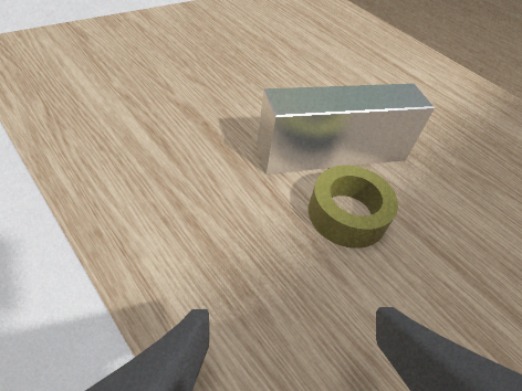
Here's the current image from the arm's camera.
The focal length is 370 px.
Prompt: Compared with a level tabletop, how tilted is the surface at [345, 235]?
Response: 90°

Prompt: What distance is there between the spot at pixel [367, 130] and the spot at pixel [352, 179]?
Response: 35 millimeters

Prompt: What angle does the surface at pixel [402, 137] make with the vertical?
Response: 0°

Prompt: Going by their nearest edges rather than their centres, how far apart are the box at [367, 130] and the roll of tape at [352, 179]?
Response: 16 millimeters

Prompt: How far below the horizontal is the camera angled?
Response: 48°

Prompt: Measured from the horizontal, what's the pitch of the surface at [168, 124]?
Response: 0°

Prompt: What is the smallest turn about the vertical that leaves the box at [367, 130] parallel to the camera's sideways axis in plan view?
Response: 14°

